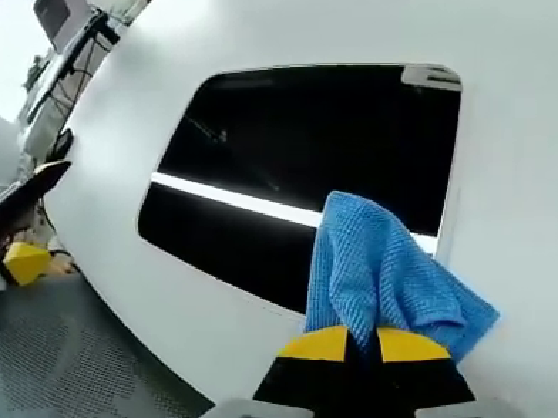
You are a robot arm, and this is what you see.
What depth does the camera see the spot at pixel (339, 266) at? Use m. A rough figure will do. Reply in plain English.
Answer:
The spot at pixel (339, 266) sits 0.11 m from the camera.
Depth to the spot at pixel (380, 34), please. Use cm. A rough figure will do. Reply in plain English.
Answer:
The estimated depth of the spot at pixel (380, 34) from the camera is 19 cm.
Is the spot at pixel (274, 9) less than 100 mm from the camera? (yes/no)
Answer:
No.
